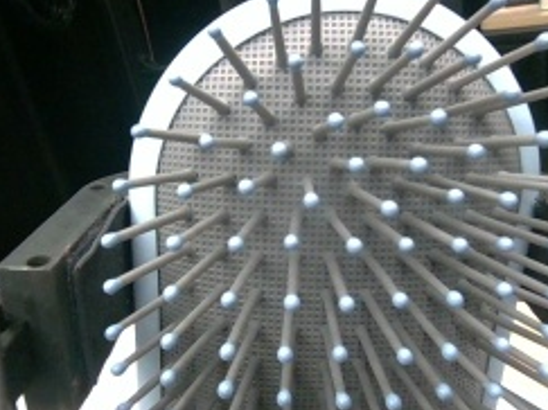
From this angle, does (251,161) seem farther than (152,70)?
No

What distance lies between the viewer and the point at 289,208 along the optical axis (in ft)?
0.29

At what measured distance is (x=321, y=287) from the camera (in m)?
0.09

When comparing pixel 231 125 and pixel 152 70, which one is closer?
pixel 231 125

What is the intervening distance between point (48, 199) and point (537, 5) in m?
1.22

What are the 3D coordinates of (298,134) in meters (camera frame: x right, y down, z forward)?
(0.005, -0.013, 0.088)

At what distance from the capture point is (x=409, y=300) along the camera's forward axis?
0.266 feet

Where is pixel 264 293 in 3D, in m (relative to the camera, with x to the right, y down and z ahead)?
(-0.002, 0.017, 0.092)

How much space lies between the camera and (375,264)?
85 millimetres

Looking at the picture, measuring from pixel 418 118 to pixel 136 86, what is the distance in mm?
1315

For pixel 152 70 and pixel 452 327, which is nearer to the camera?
pixel 452 327

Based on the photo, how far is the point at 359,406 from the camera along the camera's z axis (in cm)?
9.0

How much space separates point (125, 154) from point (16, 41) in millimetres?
404

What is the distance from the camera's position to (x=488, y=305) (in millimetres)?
86

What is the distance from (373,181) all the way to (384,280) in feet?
0.06

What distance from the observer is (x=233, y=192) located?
0.297 feet

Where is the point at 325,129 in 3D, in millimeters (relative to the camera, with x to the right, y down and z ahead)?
(9, -13, 85)

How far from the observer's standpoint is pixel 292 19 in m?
0.09

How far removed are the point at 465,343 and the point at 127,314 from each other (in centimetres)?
6.3

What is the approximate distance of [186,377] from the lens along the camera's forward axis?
0.307 ft
